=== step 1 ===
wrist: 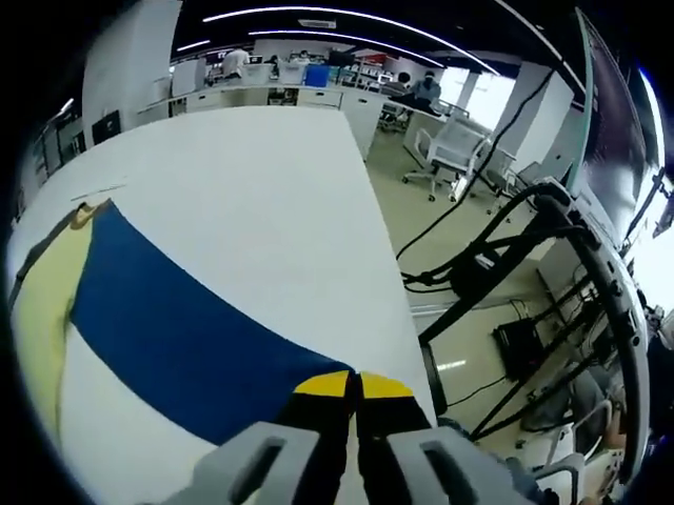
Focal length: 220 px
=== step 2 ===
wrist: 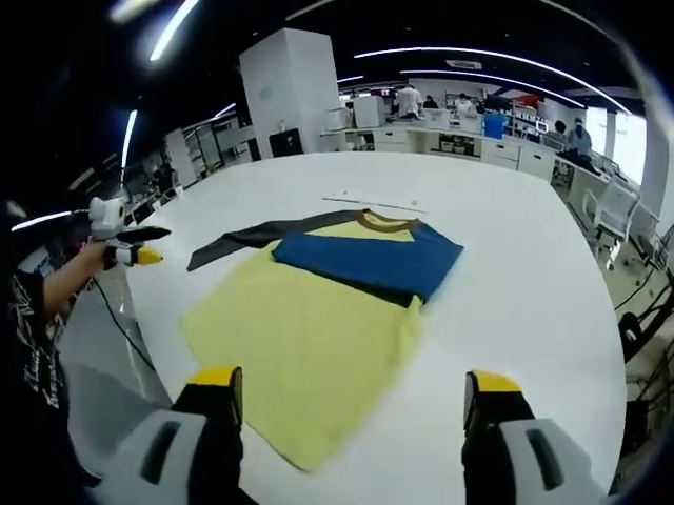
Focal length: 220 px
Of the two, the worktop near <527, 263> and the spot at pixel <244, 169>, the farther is the spot at pixel <244, 169>.
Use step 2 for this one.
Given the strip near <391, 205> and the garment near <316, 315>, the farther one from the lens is the strip.
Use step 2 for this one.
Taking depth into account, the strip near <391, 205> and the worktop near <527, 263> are 0.331 m apart.
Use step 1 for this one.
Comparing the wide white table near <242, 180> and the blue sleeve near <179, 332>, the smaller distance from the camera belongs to the blue sleeve.
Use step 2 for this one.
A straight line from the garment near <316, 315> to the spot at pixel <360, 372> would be 0.101 m long.
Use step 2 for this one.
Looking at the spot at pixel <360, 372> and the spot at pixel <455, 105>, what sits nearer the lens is the spot at pixel <360, 372>.
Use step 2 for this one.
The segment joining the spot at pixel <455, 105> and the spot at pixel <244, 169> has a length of 5.777 m.
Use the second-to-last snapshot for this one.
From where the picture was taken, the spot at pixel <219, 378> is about 0.116 m away.
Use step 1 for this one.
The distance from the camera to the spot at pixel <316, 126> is 0.485 m.
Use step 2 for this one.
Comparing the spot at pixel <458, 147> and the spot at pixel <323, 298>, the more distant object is the spot at pixel <458, 147>.
